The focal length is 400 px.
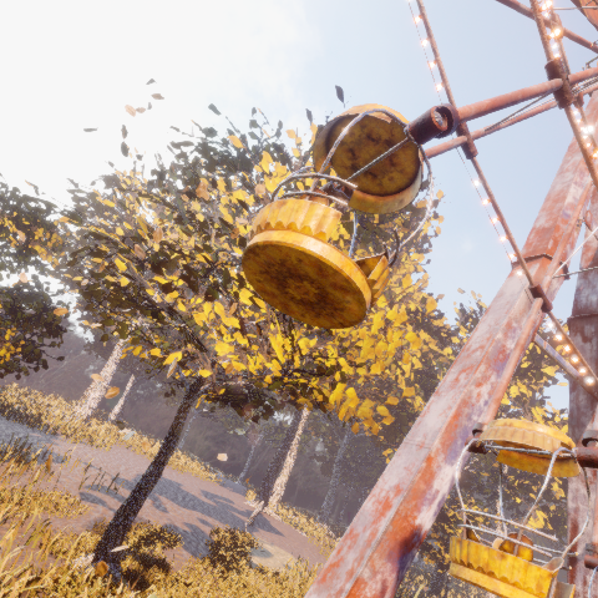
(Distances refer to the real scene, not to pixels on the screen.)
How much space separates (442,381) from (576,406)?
775 centimetres

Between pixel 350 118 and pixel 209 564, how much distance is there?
64.5 ft

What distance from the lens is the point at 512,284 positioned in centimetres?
1345

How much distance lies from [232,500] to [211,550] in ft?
59.9

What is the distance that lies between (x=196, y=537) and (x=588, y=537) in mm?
18511

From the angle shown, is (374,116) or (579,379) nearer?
(374,116)

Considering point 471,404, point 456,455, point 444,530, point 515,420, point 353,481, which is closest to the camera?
point 515,420

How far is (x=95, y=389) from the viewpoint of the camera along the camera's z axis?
47952 mm

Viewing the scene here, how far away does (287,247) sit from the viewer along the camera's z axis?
13.5 feet

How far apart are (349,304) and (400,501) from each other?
22.4 feet

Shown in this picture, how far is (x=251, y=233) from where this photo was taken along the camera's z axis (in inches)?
182

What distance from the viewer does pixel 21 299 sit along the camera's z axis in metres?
20.4

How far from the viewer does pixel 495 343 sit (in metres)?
11.6

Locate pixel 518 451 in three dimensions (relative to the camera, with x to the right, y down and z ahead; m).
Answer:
(3.95, 2.74, 6.78)

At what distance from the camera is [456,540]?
5.88 metres

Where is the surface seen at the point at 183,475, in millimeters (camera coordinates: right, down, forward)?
(-11832, 18273, 40395)

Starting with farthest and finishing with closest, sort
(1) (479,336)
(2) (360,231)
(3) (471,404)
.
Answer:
(2) (360,231) → (1) (479,336) → (3) (471,404)

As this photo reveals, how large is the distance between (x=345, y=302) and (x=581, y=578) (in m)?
17.1

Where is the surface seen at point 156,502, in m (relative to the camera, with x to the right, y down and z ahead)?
(-8.74, 12.58, 24.01)

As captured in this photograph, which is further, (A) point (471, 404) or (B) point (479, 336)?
(B) point (479, 336)

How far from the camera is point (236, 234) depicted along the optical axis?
42.6 feet

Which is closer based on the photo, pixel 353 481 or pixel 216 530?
pixel 216 530

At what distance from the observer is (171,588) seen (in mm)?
14367
